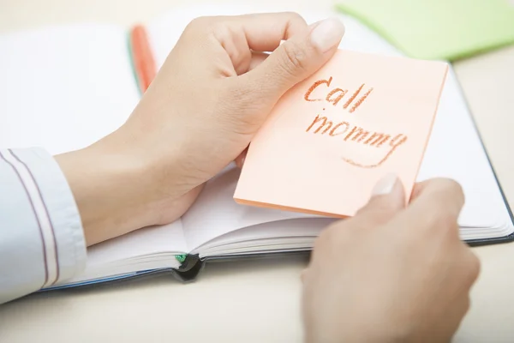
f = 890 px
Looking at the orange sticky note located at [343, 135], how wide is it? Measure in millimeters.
72 millimeters.
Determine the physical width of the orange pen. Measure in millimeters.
12 millimeters.
